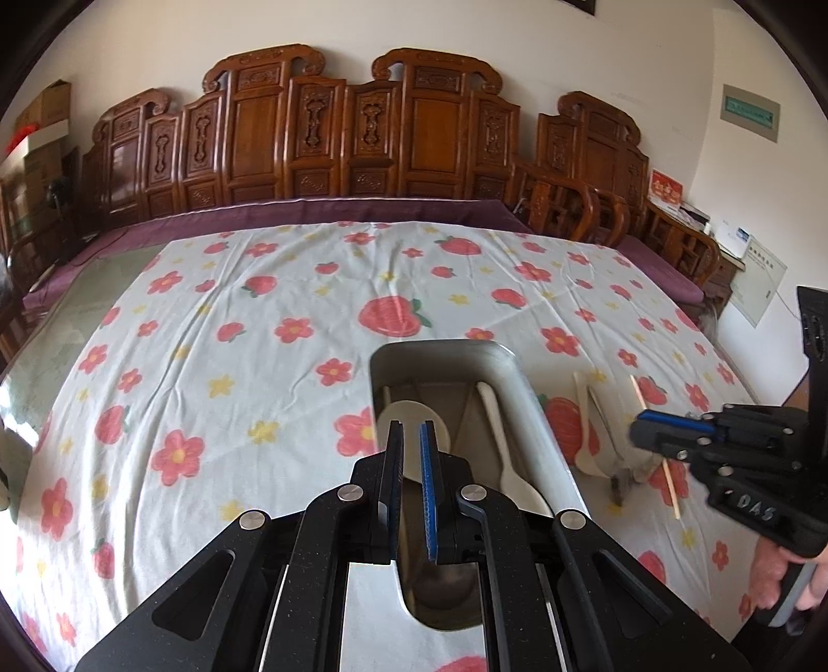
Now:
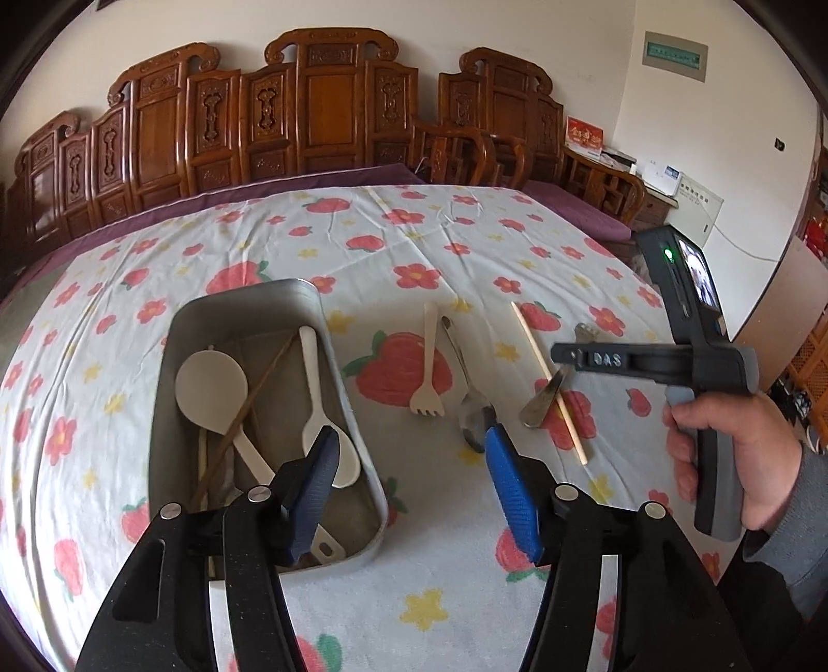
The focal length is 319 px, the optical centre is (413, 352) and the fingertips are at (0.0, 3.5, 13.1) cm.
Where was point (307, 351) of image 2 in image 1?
[489, 407]
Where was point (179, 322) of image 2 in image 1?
[373, 364]
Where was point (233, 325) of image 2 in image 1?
[415, 371]
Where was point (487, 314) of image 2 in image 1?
[617, 385]
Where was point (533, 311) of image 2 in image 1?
[648, 385]
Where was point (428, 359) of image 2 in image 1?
[585, 426]
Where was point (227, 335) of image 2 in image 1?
[405, 379]
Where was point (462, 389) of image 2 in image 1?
[610, 454]
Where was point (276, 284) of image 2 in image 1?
[471, 342]
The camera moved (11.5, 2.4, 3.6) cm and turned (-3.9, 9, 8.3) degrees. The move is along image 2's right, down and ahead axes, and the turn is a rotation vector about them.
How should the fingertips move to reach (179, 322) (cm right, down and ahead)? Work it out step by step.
Match in image 1: (373, 364)
Lens distortion: too large to triangulate
Estimated depth: about 19.7 cm
Right of the camera: about -18.1 cm
Down from the camera: about -2.3 cm
Offset = (right, down, depth) - fingertips = (-18.1, -2.3, 19.7) - (0.0, 3.5, 13.1) = (-18.1, -5.8, 6.6) cm
Between the fingers? no
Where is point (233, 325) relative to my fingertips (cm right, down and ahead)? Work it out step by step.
Match in image 1: (415, 371)
Lens distortion: too large to triangulate
Estimated depth: about 24.3 cm
Right of the camera: about -15.5 cm
Down from the camera: about -2.3 cm
Offset = (right, down, depth) - fingertips = (-15.5, -2.3, 24.3) - (0.0, 3.5, 13.1) = (-15.5, -5.8, 11.2) cm
Between the fingers? no
